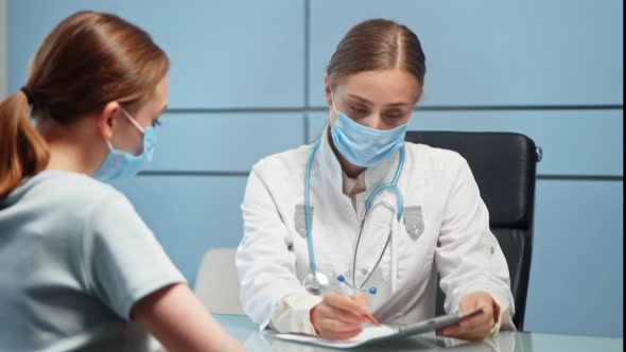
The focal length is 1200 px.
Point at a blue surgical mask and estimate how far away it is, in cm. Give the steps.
Pixel: (364, 140)
Edge pixels: (331, 133), (398, 147)
Size in pixels = sqrt((398 - 331)^2 + (147 - 133)^2) = 68 px
True size ≈ 11.6 cm
Depth = focal length * true size / size in pixels = 1200 * 11.6 / 68 = 204.7 cm
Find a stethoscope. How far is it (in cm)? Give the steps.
Pixel: (322, 279)
Edge pixels: (317, 294), (402, 145)
Size in pixels = sqrt((402 - 317)^2 + (294 - 145)^2) = 172 px
True size ≈ 25.8 cm
Depth = focal length * true size / size in pixels = 1200 * 25.8 / 172 = 180.0 cm
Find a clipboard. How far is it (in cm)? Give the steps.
Pixel: (382, 331)
Edge pixels: (270, 335), (482, 310)
Size in pixels = sqrt((482 - 270)^2 + (335 - 310)^2) = 213 px
True size ≈ 29.1 cm
Depth = focal length * true size / size in pixels = 1200 * 29.1 / 213 = 163.9 cm
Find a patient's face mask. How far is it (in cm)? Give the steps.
Pixel: (125, 158)
Edge pixels: (104, 180), (155, 127)
Size in pixels = sqrt((155 - 104)^2 + (180 - 127)^2) = 74 px
True size ≈ 9.7 cm
Depth = focal length * true size / size in pixels = 1200 * 9.7 / 74 = 157.3 cm
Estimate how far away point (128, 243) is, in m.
1.32
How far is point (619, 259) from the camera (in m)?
2.68
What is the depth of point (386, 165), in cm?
209.1
